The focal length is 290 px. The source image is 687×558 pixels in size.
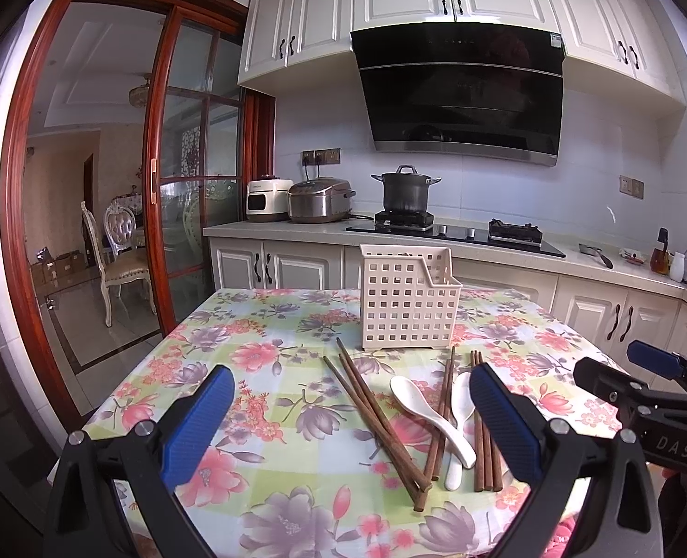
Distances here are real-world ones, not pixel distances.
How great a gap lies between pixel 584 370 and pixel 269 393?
1.078 ft

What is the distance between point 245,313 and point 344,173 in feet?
4.01

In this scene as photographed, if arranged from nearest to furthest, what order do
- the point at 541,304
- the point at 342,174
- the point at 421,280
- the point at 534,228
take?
1. the point at 421,280
2. the point at 541,304
3. the point at 534,228
4. the point at 342,174

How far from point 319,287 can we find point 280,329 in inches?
24.87

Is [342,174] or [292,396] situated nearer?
[292,396]

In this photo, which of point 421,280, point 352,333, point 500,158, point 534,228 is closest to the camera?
point 421,280

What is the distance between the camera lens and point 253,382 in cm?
34.7

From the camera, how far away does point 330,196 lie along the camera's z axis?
4.248 ft

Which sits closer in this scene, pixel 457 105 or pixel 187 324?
pixel 187 324

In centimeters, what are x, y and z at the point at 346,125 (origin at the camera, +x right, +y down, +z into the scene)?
(1.5, -87.7, 147.2)

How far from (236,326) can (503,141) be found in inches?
50.51

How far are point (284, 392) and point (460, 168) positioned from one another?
134.6 centimetres

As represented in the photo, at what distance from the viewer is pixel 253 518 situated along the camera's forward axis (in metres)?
0.16

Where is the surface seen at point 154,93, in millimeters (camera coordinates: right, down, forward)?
(-937, -921, 954)

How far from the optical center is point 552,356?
38.1 cm

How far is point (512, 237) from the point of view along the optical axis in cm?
94.9

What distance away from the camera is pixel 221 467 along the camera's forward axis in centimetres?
21.0

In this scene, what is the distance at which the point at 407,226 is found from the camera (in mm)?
1111

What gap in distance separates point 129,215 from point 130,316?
4.667 ft

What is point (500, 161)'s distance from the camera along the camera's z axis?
1.17m

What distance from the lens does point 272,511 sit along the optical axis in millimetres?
173

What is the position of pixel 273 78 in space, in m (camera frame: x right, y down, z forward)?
(-0.396, -1.123, 1.277)

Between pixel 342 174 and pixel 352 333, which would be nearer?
pixel 352 333
